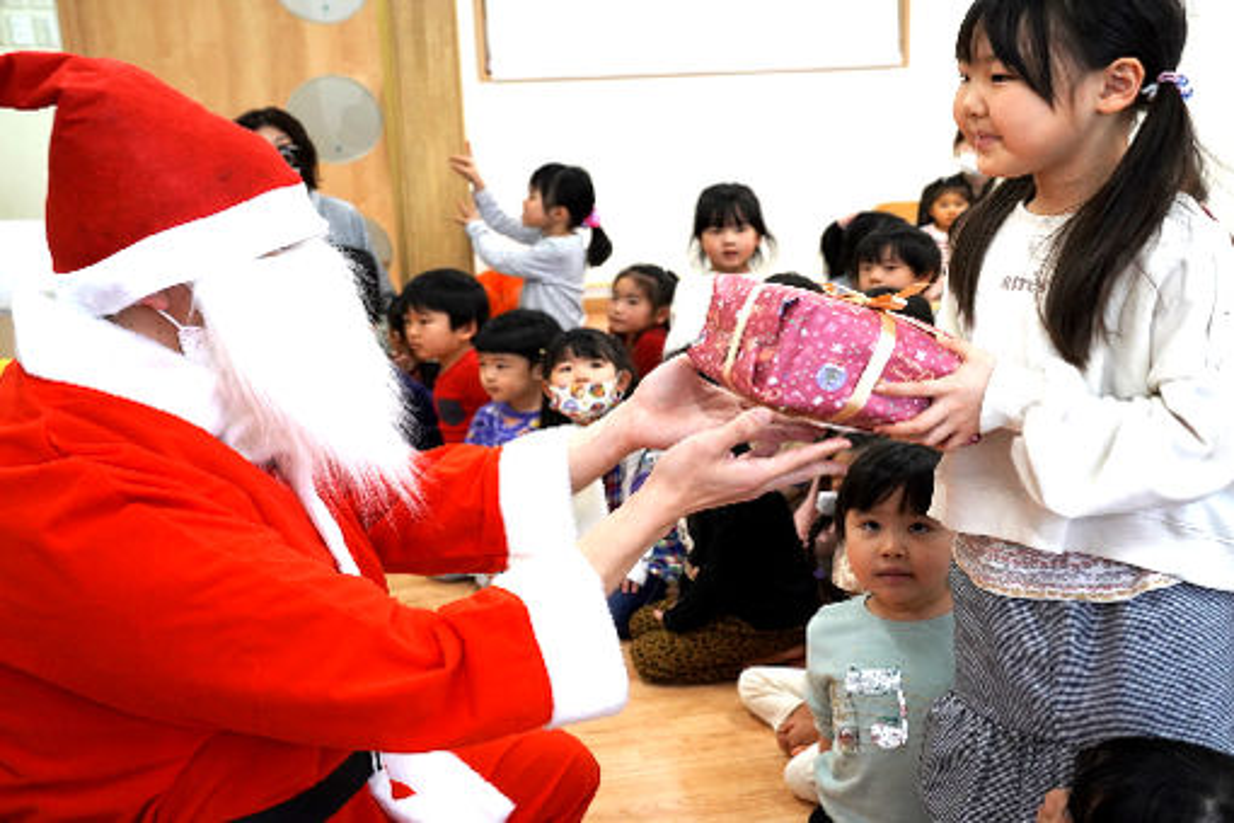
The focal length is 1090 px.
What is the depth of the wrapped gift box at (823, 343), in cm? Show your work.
Edge pixels: (707, 297), (958, 367)
Physical size ≈ 26.6 cm
Size in pixels = √((958 − 707)² + (367 − 297)²) = 261 px
Distance = focal length × physical size ÷ size in pixels = 1090 × 26.6 ÷ 261 = 111.1 cm
